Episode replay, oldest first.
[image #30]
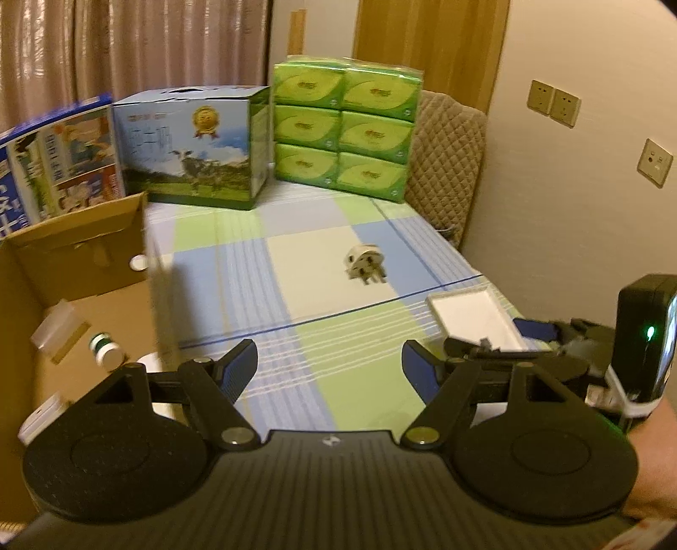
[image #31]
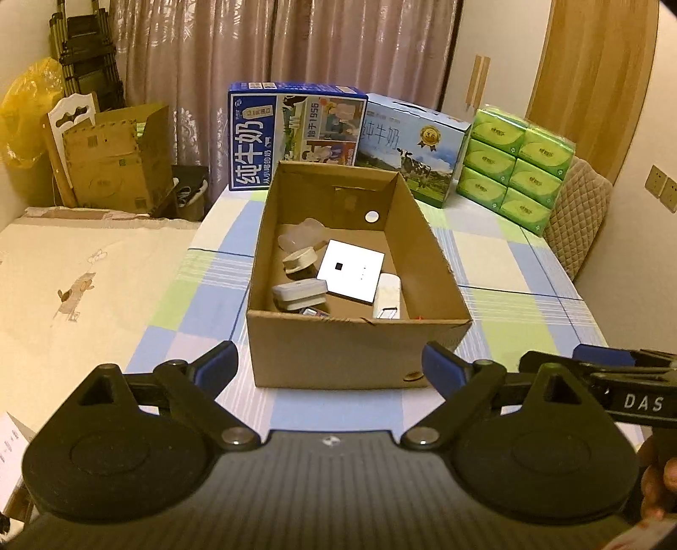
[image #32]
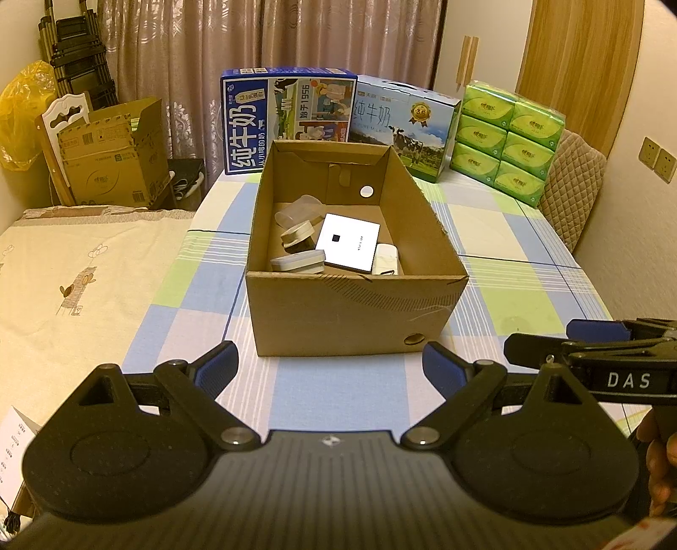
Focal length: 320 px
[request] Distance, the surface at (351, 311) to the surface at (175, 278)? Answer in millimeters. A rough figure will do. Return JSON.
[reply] {"value_mm": 282}
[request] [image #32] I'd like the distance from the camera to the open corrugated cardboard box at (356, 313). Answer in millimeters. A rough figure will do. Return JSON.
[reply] {"value_mm": 305}
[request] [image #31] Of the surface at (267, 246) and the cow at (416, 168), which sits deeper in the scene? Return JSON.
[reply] {"value": "cow at (416, 168)"}
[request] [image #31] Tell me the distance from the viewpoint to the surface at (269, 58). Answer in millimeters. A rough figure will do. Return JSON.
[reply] {"value_mm": 1294}
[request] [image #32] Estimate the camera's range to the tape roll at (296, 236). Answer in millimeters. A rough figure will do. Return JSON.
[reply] {"value_mm": 464}
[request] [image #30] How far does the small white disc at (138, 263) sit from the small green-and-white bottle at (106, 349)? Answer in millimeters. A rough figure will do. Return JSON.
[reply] {"value_mm": 137}
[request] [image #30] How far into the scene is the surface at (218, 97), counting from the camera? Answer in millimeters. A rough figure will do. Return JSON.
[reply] {"value_mm": 407}
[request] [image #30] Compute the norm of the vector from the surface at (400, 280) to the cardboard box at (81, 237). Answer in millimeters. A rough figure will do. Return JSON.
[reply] {"value_mm": 427}
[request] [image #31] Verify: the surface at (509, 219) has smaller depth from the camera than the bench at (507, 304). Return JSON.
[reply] {"value": false}
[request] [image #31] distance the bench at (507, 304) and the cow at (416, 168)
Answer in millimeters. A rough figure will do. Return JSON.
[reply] {"value_mm": 368}
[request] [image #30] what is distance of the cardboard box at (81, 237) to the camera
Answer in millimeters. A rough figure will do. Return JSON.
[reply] {"value_mm": 290}
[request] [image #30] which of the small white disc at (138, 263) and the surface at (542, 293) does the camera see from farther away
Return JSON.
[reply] {"value": "surface at (542, 293)"}
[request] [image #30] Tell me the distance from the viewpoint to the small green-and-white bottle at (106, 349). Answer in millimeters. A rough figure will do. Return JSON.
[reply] {"value_mm": 261}
